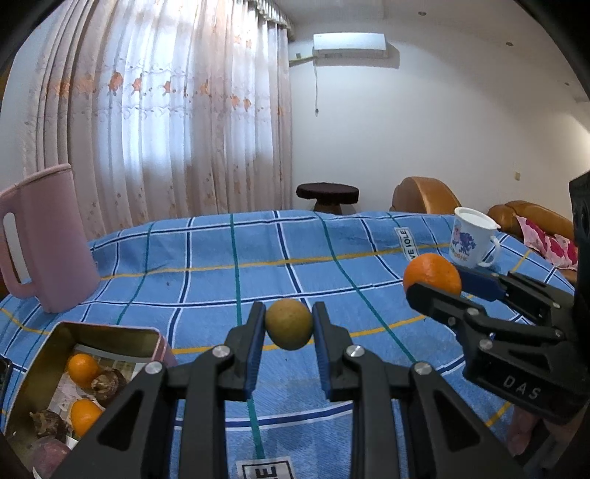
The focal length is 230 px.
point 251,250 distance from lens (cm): 35.4
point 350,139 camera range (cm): 218.1
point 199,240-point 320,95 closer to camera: point 199,240
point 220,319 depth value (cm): 23.8
